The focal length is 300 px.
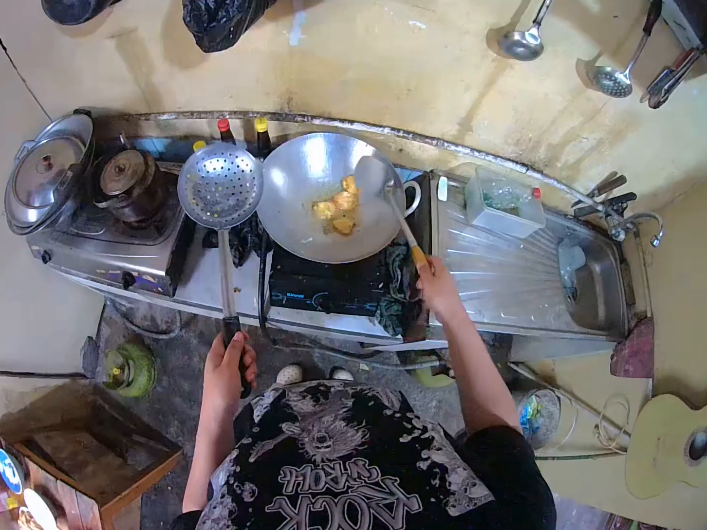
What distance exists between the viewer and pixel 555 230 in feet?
2.81

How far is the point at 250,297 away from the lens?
79.9 centimetres

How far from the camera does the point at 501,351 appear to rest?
5.228 ft

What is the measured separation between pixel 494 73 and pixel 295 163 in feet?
1.64

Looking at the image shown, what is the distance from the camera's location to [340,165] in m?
0.73

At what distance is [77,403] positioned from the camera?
80.9 cm

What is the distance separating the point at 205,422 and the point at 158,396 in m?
1.11

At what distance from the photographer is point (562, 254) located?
835mm

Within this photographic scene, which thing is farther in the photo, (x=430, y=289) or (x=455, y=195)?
(x=455, y=195)

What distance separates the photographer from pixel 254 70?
0.56m

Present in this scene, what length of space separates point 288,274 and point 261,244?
13.5cm

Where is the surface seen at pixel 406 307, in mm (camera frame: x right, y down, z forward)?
(140, 111, 771)

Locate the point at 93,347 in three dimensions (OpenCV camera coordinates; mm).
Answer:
(-1322, 420, 1056)

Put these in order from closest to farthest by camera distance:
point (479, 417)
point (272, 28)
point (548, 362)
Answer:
point (479, 417) < point (272, 28) < point (548, 362)

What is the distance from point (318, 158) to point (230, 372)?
1.703ft

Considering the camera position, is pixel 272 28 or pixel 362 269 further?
pixel 362 269

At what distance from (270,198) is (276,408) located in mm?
458

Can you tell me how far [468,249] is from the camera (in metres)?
0.79

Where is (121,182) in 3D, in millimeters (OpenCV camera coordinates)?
(-540, -200, 530)

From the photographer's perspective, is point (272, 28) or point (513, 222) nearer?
point (272, 28)

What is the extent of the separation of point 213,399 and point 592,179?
1127 mm

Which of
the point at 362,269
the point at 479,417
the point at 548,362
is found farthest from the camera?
the point at 548,362

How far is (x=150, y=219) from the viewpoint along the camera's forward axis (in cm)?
67.0
